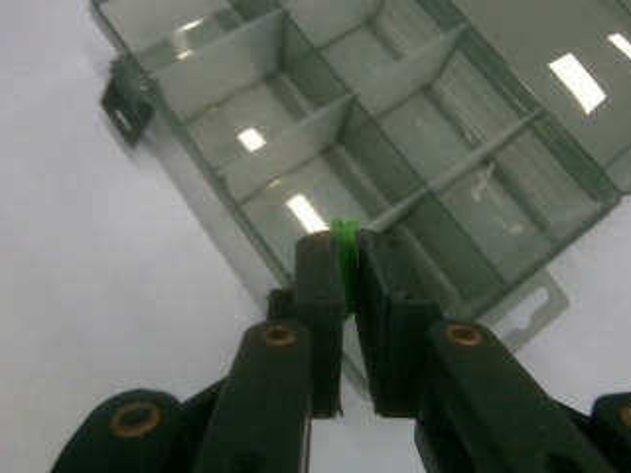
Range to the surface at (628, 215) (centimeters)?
~21.5 centimeters.
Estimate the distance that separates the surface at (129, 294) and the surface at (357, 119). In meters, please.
~0.121 meters.
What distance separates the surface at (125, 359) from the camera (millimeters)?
~174 millimeters.
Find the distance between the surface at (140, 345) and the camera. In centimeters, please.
~17.6 centimeters.
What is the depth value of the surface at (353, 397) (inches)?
~7.1 inches.
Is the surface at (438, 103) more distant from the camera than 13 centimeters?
Yes.
